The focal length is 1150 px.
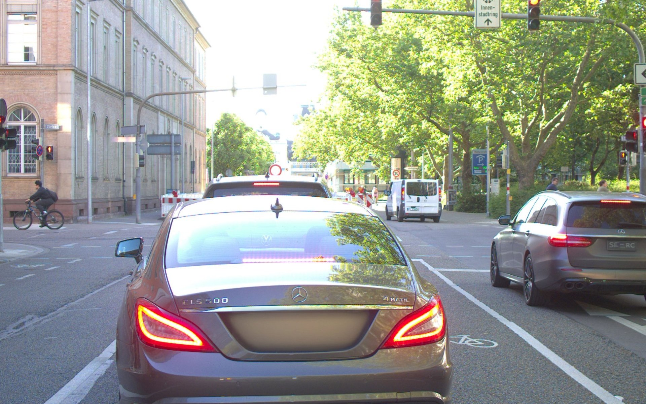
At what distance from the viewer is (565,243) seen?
13.8 m

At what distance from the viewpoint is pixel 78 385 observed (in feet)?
29.3

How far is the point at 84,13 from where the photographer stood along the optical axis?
147 feet

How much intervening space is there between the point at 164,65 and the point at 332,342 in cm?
6148

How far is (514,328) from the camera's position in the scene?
12388 millimetres

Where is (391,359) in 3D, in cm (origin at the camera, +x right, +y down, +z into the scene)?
(35, 79, 570)

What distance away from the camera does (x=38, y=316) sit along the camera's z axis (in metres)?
13.7

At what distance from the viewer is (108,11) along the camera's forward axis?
49.9 metres

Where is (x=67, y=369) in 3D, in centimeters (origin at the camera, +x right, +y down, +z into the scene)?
(-213, 143, 969)

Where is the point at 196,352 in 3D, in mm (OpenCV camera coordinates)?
(-614, 759, 5711)

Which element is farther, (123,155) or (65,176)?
(123,155)

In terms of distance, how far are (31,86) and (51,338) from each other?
34.2m

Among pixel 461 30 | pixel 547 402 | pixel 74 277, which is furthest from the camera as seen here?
pixel 461 30

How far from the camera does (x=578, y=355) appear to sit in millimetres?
10576

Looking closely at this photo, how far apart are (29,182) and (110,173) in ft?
20.7

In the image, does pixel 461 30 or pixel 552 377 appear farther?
pixel 461 30

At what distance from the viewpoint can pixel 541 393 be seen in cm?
852

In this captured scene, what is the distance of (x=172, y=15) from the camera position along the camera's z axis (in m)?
69.1

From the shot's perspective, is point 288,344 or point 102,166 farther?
point 102,166

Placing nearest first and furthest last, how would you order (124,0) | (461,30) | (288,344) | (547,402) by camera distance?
(288,344) → (547,402) → (461,30) → (124,0)

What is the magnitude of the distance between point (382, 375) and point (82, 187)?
39856 mm

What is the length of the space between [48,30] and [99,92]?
3.03 meters

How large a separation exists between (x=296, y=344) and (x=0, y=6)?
4122 cm
